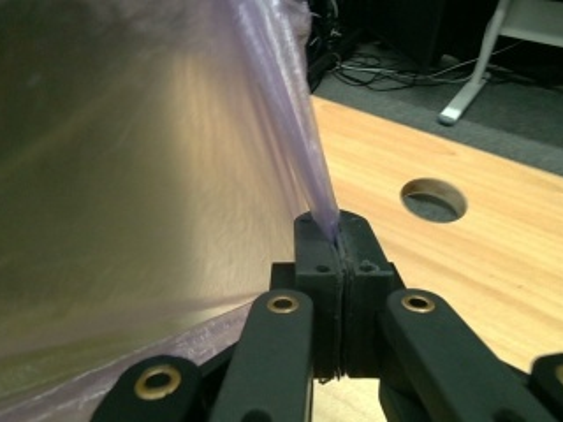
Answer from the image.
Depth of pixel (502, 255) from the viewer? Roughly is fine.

0.25 metres from the camera.

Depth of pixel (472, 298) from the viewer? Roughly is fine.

0.23 metres from the camera.

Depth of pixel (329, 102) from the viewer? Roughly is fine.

0.39 metres from the camera.

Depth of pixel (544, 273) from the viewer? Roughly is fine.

0.24 metres from the camera.

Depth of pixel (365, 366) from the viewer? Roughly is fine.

0.08 metres from the camera.

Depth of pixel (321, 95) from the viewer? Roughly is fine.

1.71 metres from the camera.

